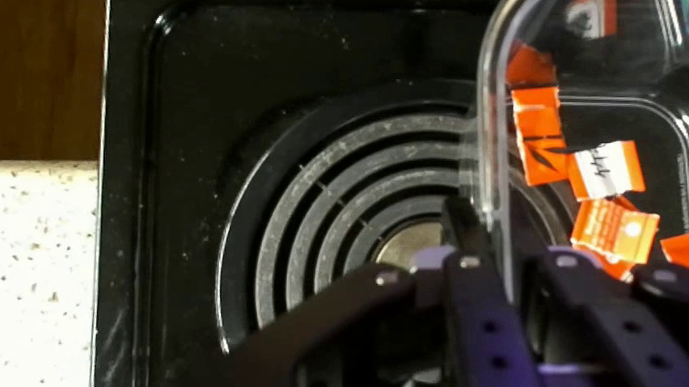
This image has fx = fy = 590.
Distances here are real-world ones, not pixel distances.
Input: how far is it the point at column 246, row 37 to the point at column 560, row 285
Output: 19.4 cm.
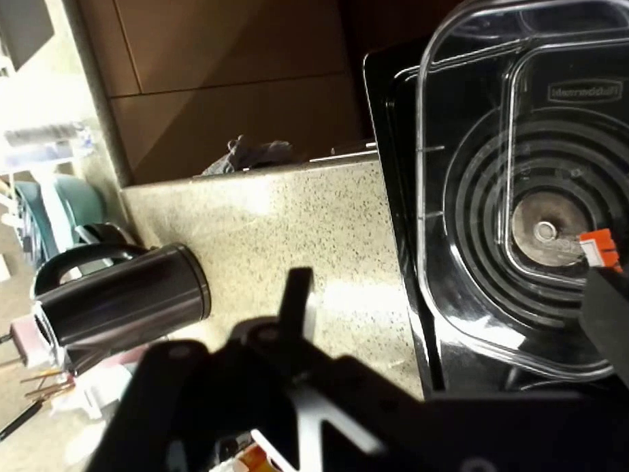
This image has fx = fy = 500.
Input: how far is it the point at column 623, row 22 to the point at column 84, row 43
Output: 116.2 cm.
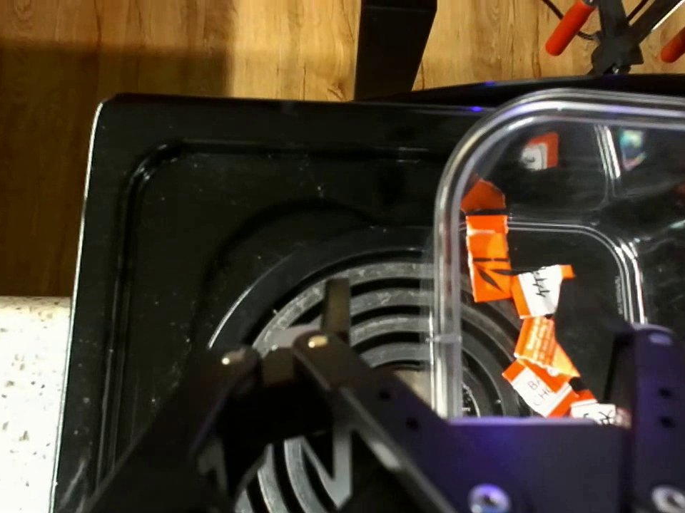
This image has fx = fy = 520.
Input: how far is it the point at column 602, row 125 to the point at column 160, row 251
Output: 18.6 cm.
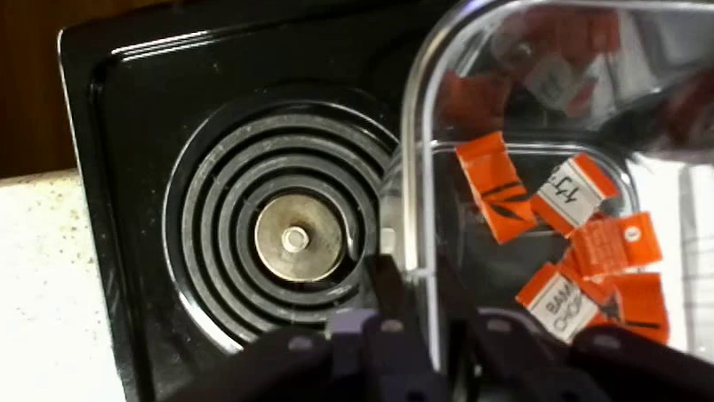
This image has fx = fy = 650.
Input: how far is it the point at column 245, row 398 to the point at column 660, row 271
Output: 19.0 cm.
